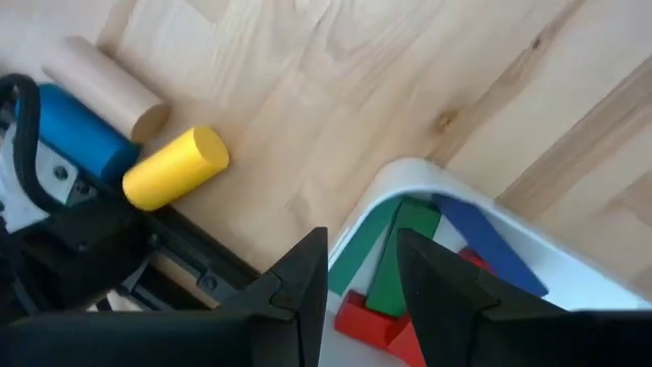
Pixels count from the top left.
What advance is still needed to bring the fingertips level with the blue pc?
5.5 centimeters

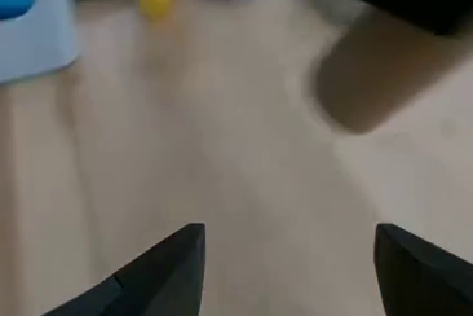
What advance is still needed to bring the fingertips level with the cylinder?
1.0 centimeters

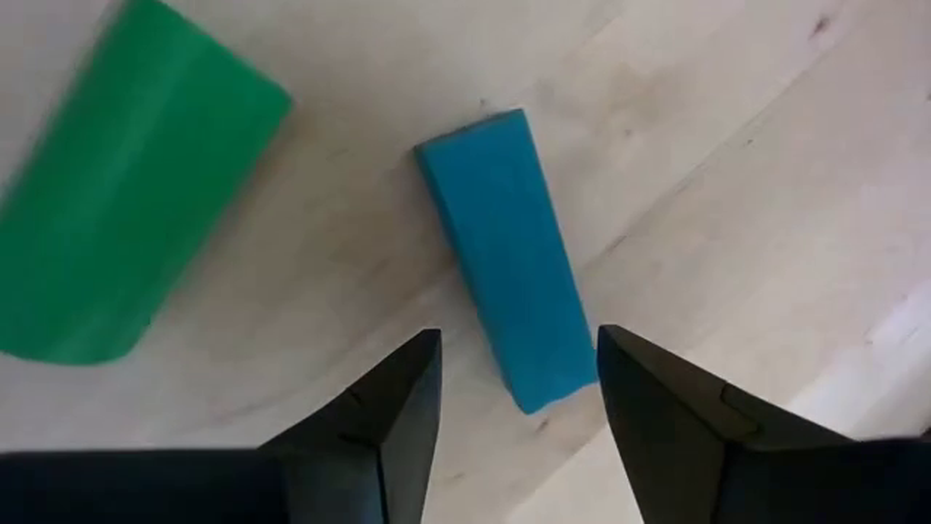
What advance is still needed to bring the fingertips level with the small teal-blue bar?
1.0 centimeters

